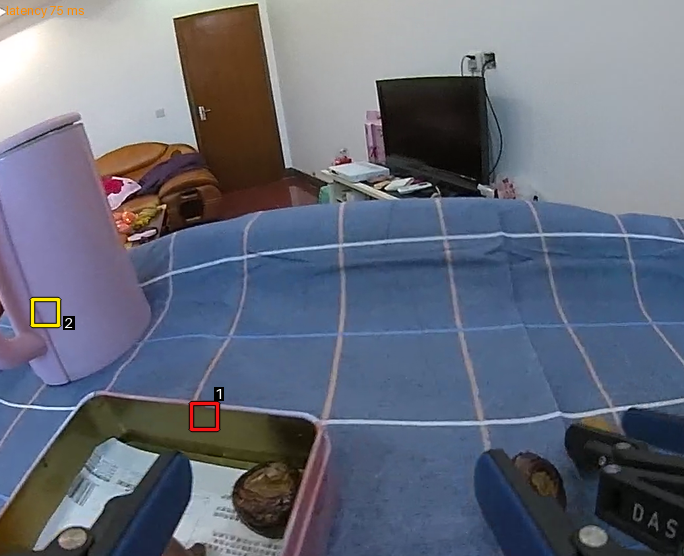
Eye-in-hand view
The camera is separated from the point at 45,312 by 10.2 in.
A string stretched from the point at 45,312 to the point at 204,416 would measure 7.5 in.
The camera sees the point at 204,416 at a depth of 7.2 in.
